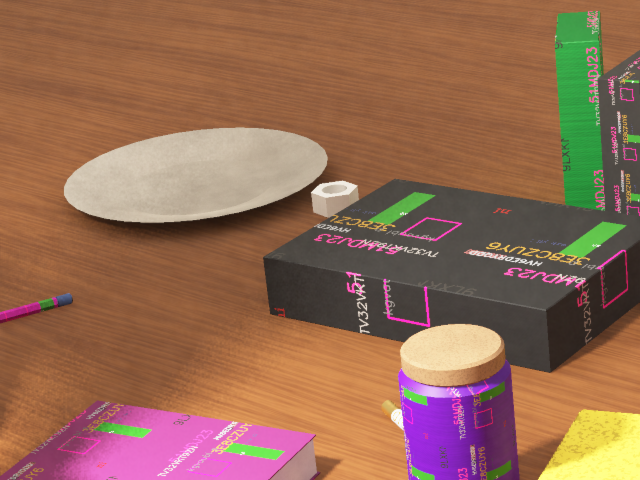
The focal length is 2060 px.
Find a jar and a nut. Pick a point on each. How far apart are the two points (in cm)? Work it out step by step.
Jar: at (458, 405), depth ≈ 133.0 cm
Nut: at (333, 197), depth ≈ 193.1 cm
Offset in the image plane ≈ 16.5 cm
Depth offset = 193.1 − 133.0 = 60.1 cm
Distance = √(offset in the image plane² + depth offset²) = √(16.5² + 60.1²) = 62.3 cm
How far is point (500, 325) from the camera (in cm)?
159.5
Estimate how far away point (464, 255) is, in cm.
167.8
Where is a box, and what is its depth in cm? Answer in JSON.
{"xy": [580, 106], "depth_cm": 182.5}
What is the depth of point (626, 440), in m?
1.400
